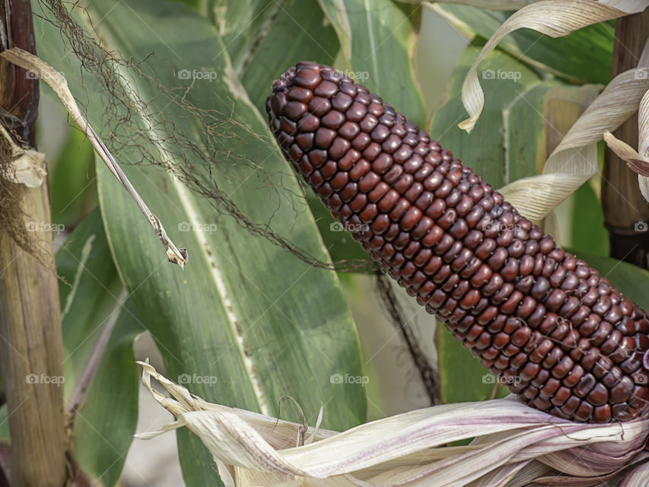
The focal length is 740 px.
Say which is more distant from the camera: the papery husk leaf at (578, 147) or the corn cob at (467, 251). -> papery husk leaf
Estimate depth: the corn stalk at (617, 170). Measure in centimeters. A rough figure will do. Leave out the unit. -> 31
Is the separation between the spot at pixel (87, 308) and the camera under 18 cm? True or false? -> False.
